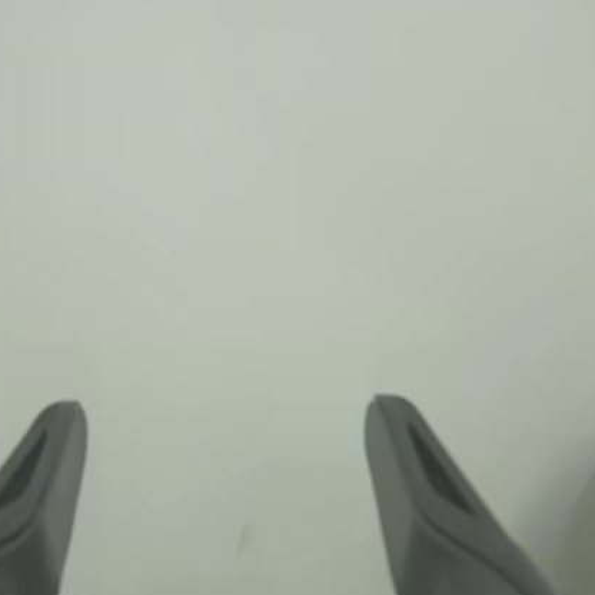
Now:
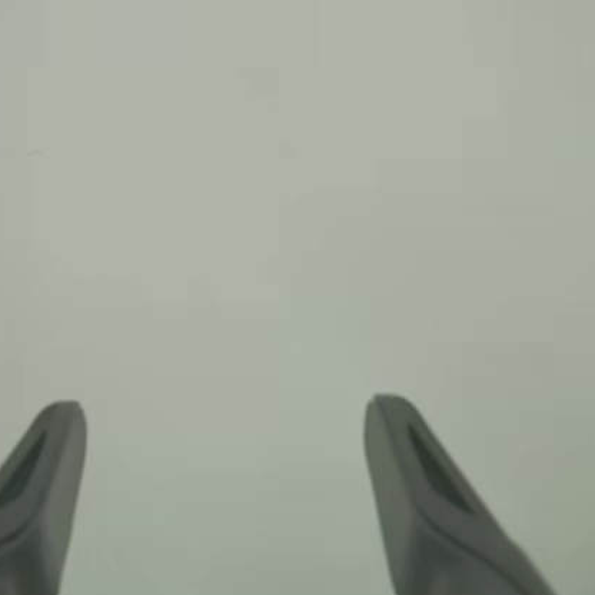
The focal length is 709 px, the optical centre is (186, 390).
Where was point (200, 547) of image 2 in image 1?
[179, 419]
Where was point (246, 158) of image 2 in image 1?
[222, 55]
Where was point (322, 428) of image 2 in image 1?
[287, 308]
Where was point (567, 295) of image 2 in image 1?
[501, 184]
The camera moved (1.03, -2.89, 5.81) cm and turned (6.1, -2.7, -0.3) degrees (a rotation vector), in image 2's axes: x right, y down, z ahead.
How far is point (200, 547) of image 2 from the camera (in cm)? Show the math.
Match in image 1: (179, 419)
Lens distortion: small
With the camera's turn undone = (179, 419) rotated by (-6.1, 2.7, 0.3) degrees = (212, 495)
Shift in y = 495 − 547 = -52 px
Pixels from centre = 495 − 390 = 105 px
Depth = (focal length × move down − pixels from centre × move ahead) / shift = (709 × (-2.89) − 105 × 5.81) / (-52) = (-2049.01 − 610.05) / (-52) = -2659.06 / (-52) = 51.1 cm
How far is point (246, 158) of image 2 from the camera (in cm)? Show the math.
Match in image 1: (222, 55)
Lens distortion: small
With the camera's turn undone = (222, 55) rotated by (-6.1, 2.7, 0.3) degrees = (255, 143)
Shift in y = 143 − 158 = -15 px
Pixels from centre = 143 − 390 = -247 px
Depth = (focal length × move down − pixels from centre × move ahead) / shift = (709 × (-2.89) − (-247) × 5.81) / (-15) = (-2049.01 − (-1435.07)) / (-15) = -613.94 / (-15) = 40.9 cm
